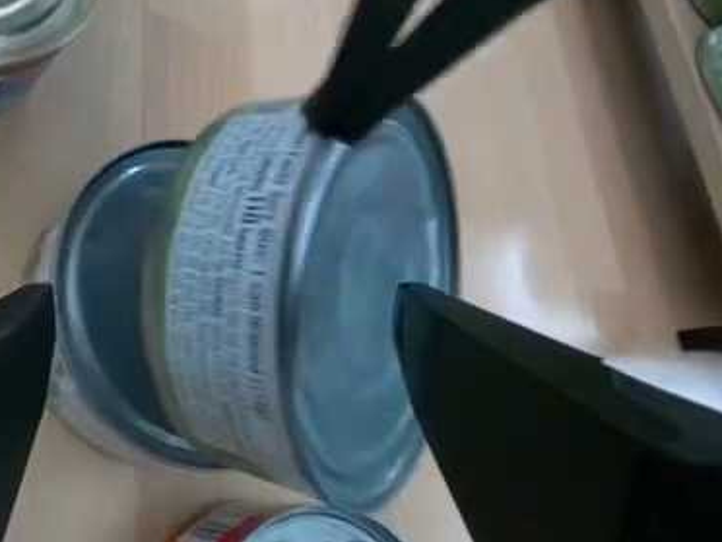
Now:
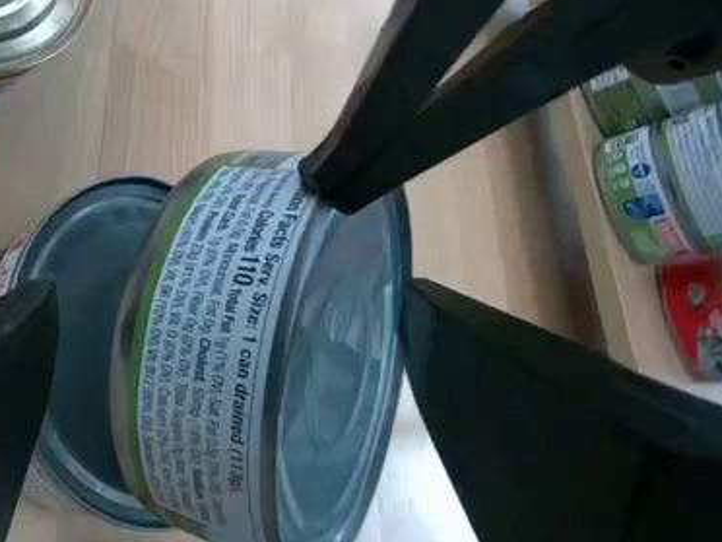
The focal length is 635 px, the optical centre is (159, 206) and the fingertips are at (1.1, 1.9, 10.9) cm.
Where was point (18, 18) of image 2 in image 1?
[37, 6]
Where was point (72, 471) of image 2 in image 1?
[133, 419]
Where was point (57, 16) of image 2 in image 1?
out of view
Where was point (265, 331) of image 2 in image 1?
[273, 264]
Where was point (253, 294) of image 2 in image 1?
[260, 230]
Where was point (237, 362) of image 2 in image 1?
[250, 296]
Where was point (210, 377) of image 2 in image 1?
[227, 313]
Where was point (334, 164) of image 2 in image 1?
[326, 94]
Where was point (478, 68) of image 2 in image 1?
out of view
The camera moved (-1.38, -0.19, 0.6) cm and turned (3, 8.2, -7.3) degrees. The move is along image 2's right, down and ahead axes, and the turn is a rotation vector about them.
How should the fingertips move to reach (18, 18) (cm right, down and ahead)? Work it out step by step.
Match in image 1: (37, 6)
Lens distortion: small
Corrected for the turn = (37, 6) rotated by (-3, -8.2, 7.3) degrees = (-32, 16)
Parallax in x = -32 - 18 = -50 px
Pixels from centre = -32 - 159 = -191 px
Depth = (focal length * move right - pixels from centre * move ahead) / parallax = (635 * (-1.38) - (-191) * 0.6) / (-50) = (-876.3 - (-114.6)) / (-50) = -761.7 / (-50) = 15.2 cm
Right of the camera = (x - centre x) * depth / focal length = (18 - 159) * 15.2 / 635 = -3.4 cm
Down from the camera = (y - centre y) * depth / focal length = (18 - 206) * 15.2 / 635 = -4.5 cm
From the fingertips = (right, down, depth) - fingertips = (-3.4, -4.5, 15.2) - (1.1, 1.9, 10.9) = (-4.5, -6.4, 4.3) cm
Between the fingers? no
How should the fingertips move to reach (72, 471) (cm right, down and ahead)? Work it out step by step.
Match in image 1: (133, 419)
Lens distortion: small
Corrected for the turn = (133, 419) rotated by (-3, -8.2, 7.3) degrees = (9, 450)
Parallax in x = 9 - 72 = -63 px
Pixels from centre = 9 - 159 = -150 px
Depth = (focal length * move right - pixels from centre * move ahead) / parallax = (635 * (-1.38) - (-150) * 0.6) / (-63) = (-876.3 - (-90)) / (-63) = -786.3 / (-63) = 12.5 cm
Right of the camera = (x - centre x) * depth / focal length = (72 - 159) * 12.5 / 635 = -1.7 cm
Down from the camera = (y - centre y) * depth / focal length = (471 - 206) * 12.5 / 635 = 5.2 cm
From the fingertips = (right, down, depth) - fingertips = (-1.7, 5.2, 12.5) - (1.1, 1.9, 10.9) = (-2.8, 3.3, 1.6) cm
Between the fingers? no
